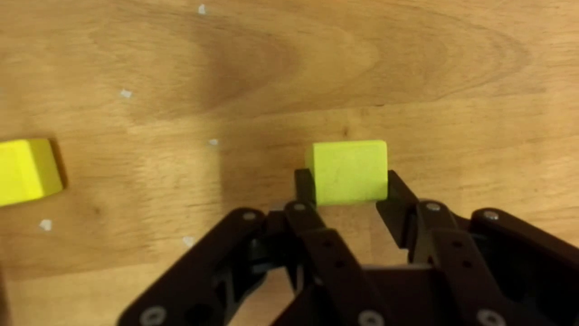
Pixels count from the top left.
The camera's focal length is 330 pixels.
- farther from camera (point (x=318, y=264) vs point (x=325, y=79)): Point (x=325, y=79).
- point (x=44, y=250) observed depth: 6.9 in.
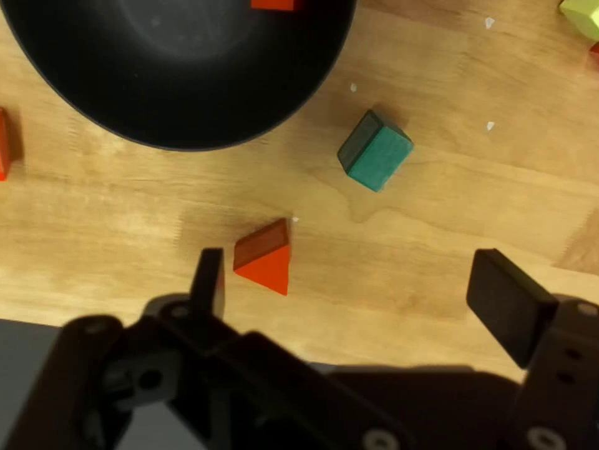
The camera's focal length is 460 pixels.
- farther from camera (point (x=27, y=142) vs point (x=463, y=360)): Point (x=463, y=360).
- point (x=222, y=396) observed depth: 3.7 in.
